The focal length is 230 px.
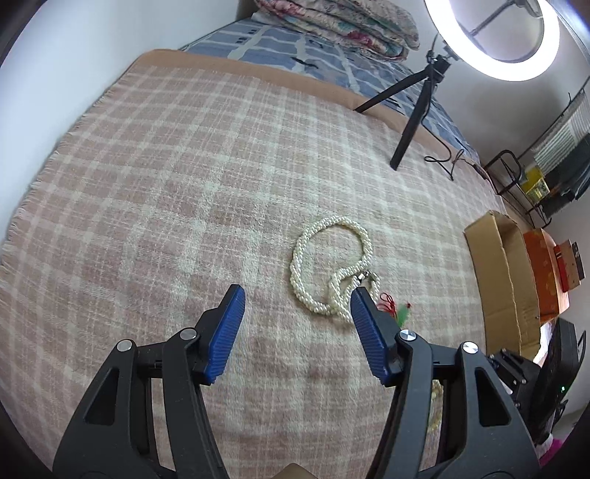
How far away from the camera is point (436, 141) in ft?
1.446

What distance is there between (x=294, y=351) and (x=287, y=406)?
0.152 ft

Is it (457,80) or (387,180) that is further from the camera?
(457,80)

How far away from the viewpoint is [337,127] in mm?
309

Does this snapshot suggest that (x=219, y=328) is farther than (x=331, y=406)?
No

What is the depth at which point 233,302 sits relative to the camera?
0.334 feet

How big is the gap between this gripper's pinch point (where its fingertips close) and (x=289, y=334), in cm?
5.2

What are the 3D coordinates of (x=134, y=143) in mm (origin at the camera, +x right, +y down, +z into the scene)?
(-177, -98, 190)

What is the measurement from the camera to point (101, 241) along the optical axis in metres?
0.138

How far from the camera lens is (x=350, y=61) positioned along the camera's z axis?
23.78 inches

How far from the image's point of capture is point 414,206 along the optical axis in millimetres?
283

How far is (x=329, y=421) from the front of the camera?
135 millimetres

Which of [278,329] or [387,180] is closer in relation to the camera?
[278,329]

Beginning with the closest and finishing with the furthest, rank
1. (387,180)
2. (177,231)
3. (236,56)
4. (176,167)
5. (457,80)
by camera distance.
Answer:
(177,231)
(176,167)
(387,180)
(236,56)
(457,80)

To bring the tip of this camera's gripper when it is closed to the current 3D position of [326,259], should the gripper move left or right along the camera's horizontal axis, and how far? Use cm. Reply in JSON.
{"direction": "right", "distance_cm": 2.8}

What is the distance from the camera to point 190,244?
0.549ft

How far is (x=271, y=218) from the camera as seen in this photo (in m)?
0.202

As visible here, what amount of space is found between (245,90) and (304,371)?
355 millimetres

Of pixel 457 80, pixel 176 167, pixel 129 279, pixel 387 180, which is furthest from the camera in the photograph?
pixel 457 80

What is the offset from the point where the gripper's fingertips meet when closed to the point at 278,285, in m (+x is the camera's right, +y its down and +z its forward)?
(-0.014, 0.007, 0.046)

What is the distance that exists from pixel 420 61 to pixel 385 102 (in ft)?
3.773

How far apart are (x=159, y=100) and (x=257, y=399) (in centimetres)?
35.5

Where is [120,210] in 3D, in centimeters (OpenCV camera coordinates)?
(-15.4, -1.9, 15.5)

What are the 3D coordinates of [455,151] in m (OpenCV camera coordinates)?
(0.430, -0.217, 0.473)

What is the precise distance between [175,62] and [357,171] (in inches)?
14.65

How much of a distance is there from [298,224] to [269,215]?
0.091 feet

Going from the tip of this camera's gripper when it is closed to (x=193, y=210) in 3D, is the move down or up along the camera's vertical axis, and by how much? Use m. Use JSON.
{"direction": "up", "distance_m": 0.054}
